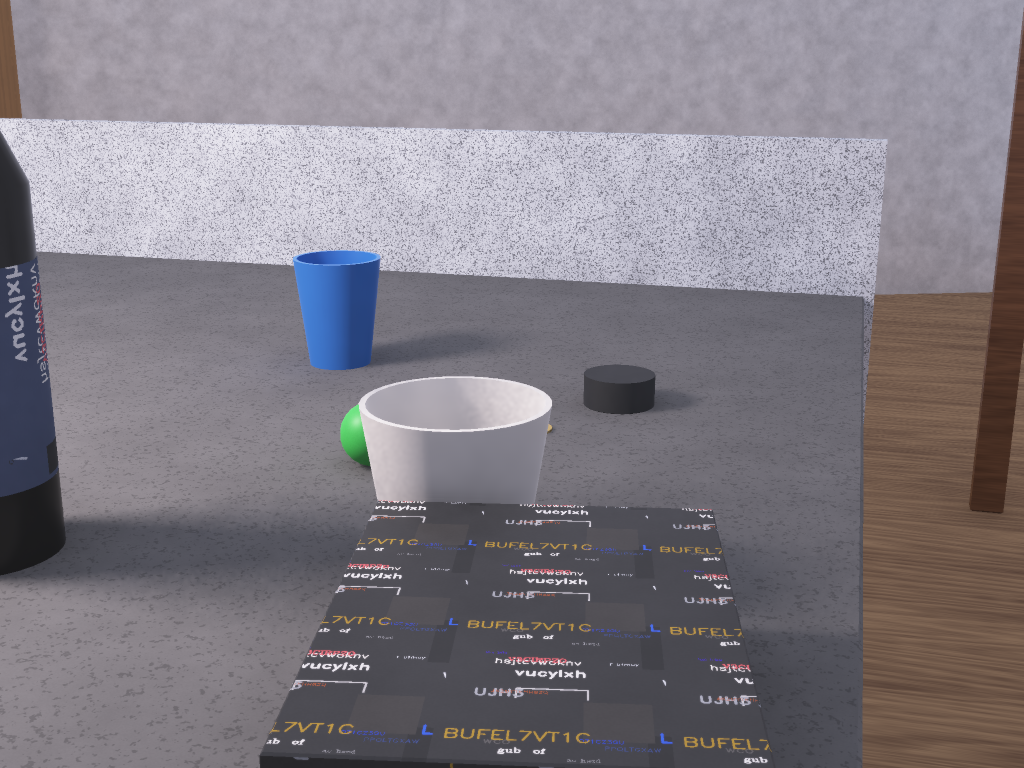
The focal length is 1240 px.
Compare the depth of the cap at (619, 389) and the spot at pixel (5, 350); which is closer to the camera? The spot at pixel (5, 350) is closest.
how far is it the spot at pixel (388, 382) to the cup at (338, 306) Just about 7.2 cm.
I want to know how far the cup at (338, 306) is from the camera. I'd say 95.8 cm.
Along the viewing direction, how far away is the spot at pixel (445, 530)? The spot at pixel (445, 530) sits about 51.8 cm away.
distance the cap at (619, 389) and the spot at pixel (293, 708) My estimate is 51.1 cm.
